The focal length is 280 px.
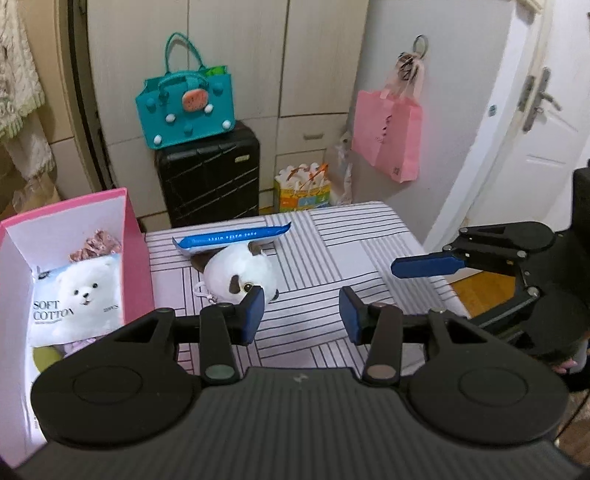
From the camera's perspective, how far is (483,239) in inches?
7.35

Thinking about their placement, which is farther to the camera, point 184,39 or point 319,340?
point 184,39

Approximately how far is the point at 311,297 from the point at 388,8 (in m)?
1.117

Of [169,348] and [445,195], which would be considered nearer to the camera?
[169,348]

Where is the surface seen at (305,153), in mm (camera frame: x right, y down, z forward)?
(33, -351, 1285)

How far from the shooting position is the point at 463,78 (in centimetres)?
60.5

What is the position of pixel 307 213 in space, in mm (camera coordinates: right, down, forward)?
(15, -22, 441)

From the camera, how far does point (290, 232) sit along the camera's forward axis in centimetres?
40.8

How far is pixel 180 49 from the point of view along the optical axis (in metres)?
0.731

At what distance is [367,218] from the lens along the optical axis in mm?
452

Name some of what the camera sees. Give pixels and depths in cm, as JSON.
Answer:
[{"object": "striped table", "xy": [350, 254], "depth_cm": 38.9}, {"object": "teal bag", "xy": [184, 107], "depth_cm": 70.7}, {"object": "round white plush toy", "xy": [238, 275], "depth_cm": 25.7}, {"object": "pink bag", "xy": [387, 136], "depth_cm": 89.9}, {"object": "pink box", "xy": [134, 254], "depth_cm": 25.1}, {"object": "black suitcase", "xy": [208, 181], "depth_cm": 88.8}]

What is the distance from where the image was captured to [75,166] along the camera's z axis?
89.8cm

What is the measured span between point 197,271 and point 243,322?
0.254 meters

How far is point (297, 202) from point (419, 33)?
907 millimetres

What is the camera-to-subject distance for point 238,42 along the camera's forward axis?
801 mm

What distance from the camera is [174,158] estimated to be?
0.785 meters

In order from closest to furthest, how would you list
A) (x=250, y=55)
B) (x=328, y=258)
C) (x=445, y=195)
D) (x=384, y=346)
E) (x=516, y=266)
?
(x=384, y=346) → (x=516, y=266) → (x=328, y=258) → (x=445, y=195) → (x=250, y=55)

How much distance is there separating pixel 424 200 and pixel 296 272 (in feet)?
2.299
